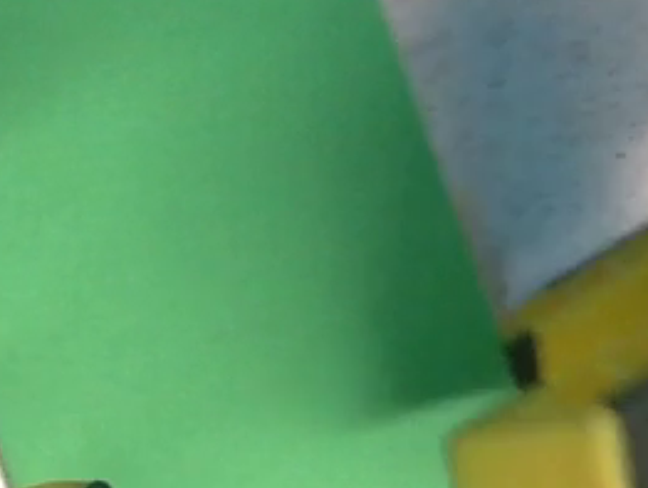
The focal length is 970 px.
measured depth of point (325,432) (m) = 0.202
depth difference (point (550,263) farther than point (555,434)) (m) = 0.090
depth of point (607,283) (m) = 0.200
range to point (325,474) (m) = 0.203
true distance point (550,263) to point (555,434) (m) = 0.096
